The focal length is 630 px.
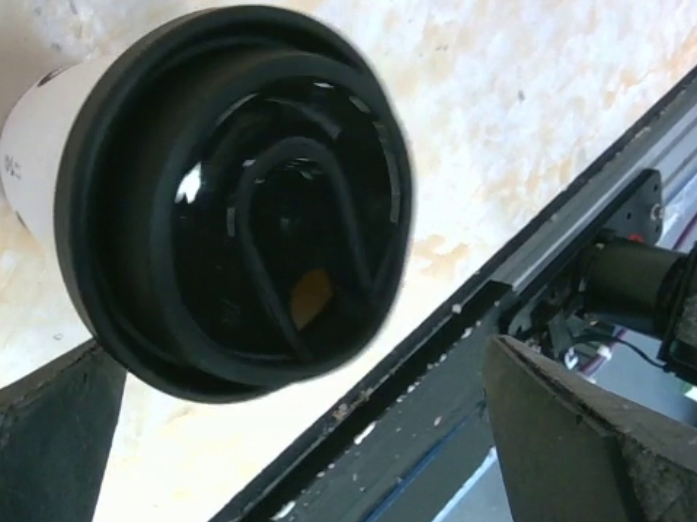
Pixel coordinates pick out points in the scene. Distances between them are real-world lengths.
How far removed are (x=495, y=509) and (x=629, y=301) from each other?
7.61 inches

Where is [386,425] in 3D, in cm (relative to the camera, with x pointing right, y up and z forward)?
(2.2, -9.9, 38.1)

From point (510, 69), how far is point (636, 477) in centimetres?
31.9

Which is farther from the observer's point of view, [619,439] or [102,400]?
[102,400]

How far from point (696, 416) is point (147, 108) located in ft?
2.63

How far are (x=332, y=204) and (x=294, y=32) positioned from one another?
3.7cm

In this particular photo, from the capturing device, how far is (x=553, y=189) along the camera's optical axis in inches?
17.10

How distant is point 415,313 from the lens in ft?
1.22

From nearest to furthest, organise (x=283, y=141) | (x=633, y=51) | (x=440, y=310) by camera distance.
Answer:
(x=283, y=141) < (x=440, y=310) < (x=633, y=51)

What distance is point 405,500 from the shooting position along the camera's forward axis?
41.0 centimetres

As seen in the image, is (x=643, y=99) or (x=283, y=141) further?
(x=643, y=99)

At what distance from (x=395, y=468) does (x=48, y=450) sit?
323mm

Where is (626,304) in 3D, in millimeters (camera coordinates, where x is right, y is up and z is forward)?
(189, -30, 444)

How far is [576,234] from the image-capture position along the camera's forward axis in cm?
46.1

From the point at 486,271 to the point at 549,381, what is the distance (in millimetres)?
300

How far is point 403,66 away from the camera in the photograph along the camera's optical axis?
311 millimetres

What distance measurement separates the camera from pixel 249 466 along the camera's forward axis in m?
0.32

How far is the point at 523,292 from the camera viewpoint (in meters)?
0.44

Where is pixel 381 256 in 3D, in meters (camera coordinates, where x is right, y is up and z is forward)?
(0.007, 0.001, 0.146)

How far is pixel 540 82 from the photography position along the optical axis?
0.39 m

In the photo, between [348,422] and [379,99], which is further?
[348,422]

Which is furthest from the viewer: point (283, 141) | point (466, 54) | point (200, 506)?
point (466, 54)

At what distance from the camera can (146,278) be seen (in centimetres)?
11.1
